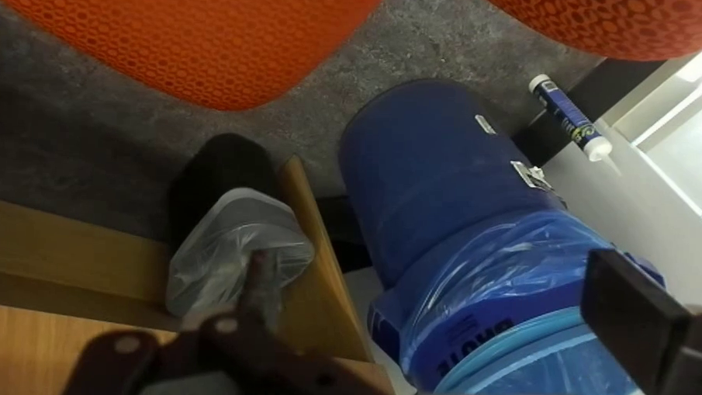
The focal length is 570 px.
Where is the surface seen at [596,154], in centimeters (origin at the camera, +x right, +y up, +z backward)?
(67.5, 12.0, -160.9)

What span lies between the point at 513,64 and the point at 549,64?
0.449 feet

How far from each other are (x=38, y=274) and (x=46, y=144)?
0.34 meters

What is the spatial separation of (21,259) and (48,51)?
0.55 meters

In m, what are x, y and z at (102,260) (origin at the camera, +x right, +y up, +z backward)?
(-0.729, -0.185, -1.634)

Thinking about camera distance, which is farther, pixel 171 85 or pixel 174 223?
pixel 174 223

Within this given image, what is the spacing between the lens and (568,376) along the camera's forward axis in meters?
1.05

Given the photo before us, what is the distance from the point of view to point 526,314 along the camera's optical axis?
1.08 metres

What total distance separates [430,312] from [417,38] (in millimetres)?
768

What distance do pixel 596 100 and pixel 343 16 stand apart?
121.9 centimetres

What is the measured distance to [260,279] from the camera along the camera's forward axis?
5.32 inches

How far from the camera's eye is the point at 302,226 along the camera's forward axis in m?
1.59

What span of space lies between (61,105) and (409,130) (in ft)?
2.95

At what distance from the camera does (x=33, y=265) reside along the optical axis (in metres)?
1.47

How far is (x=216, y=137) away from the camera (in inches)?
63.82

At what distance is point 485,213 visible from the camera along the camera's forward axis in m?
1.26

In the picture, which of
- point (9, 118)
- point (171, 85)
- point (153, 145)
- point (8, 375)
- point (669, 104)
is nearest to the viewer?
point (8, 375)

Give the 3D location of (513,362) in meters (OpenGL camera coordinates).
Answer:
(0.291, -0.297, -1.047)

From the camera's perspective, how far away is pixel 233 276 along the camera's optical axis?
1.46m

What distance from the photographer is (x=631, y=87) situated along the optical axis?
171.5 centimetres

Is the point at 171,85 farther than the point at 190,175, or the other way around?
the point at 190,175

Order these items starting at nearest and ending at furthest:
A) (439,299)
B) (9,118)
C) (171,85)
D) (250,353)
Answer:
(250,353) < (171,85) < (439,299) < (9,118)
